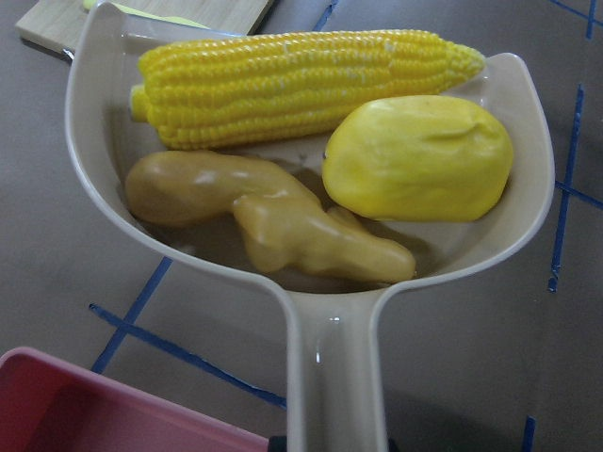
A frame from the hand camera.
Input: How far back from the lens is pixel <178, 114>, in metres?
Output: 0.19 metres.
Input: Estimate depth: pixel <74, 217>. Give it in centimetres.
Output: 46 centimetres.
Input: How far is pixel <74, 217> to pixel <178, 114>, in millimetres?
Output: 328 millimetres.
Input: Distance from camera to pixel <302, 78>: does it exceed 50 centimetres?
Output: No.
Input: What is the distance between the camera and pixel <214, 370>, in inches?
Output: 16 inches.
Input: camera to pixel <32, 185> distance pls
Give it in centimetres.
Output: 47 centimetres.
